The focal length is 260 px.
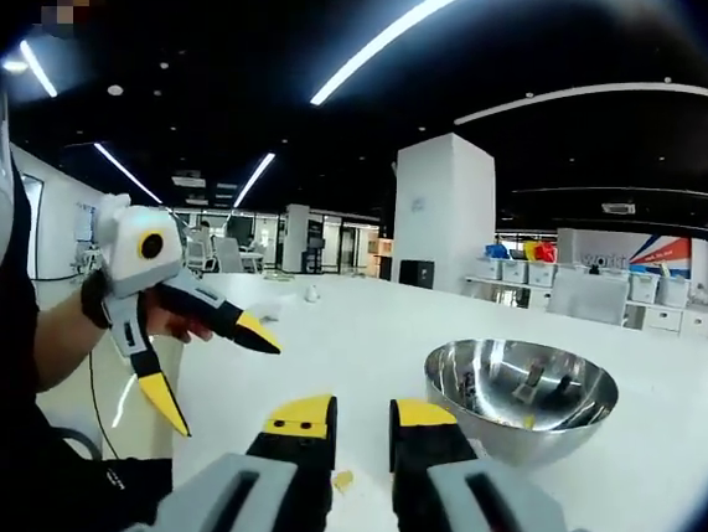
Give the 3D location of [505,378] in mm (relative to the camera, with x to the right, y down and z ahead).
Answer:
(170, 126, 238)

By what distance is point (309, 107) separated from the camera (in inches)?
111.00

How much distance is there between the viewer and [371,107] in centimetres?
277.2

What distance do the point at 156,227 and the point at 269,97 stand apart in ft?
10.657

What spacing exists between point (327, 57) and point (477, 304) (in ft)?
8.103

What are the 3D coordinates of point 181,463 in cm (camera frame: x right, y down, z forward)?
(-15.2, 17.0, 14.0)

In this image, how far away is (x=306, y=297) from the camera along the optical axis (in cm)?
94.9

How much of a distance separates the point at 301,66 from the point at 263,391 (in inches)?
111.08

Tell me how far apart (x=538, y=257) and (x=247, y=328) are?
8.226 feet

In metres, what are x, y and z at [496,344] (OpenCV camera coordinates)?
(0.172, 0.094, 0.272)

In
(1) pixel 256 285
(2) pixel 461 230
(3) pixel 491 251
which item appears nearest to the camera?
(1) pixel 256 285

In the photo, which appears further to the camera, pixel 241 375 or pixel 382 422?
pixel 241 375

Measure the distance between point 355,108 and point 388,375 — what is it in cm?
324.6

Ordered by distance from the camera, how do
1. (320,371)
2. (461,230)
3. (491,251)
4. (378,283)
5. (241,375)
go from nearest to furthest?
1. (241,375)
2. (320,371)
3. (378,283)
4. (491,251)
5. (461,230)

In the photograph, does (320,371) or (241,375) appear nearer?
(241,375)

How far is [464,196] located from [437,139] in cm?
86.2

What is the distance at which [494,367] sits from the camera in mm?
253

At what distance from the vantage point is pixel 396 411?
0.311ft

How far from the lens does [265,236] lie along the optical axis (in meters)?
6.167

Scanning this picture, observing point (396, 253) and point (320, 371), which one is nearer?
point (320, 371)

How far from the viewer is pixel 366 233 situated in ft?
17.997

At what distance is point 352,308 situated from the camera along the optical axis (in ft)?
2.853

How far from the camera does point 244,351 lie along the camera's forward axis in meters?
0.422
